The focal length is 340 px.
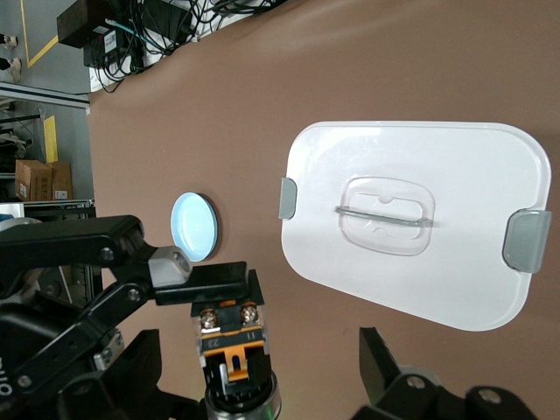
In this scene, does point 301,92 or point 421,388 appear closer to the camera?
point 421,388

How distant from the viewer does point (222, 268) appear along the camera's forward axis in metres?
0.136

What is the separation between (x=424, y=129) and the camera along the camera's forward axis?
0.395m

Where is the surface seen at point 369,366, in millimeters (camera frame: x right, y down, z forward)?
(34, 60, 131)

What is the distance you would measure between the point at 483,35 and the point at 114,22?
93.9cm

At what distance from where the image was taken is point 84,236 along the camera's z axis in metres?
0.117

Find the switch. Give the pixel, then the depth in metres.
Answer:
(232,336), 0.126 metres

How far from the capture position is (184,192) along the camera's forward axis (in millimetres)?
932

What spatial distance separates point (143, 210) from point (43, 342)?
1002 mm

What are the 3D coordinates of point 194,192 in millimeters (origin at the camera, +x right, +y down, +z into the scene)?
(-233, -49, 902)

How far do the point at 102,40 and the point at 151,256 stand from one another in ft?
3.822

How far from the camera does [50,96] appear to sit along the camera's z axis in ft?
3.784

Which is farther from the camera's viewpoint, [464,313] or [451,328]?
[451,328]

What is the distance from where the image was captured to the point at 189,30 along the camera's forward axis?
2.763ft

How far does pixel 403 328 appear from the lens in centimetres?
58.0

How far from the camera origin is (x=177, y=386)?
39.73 inches

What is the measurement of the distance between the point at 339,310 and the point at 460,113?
0.402 m

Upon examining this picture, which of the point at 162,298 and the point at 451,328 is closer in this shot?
the point at 162,298
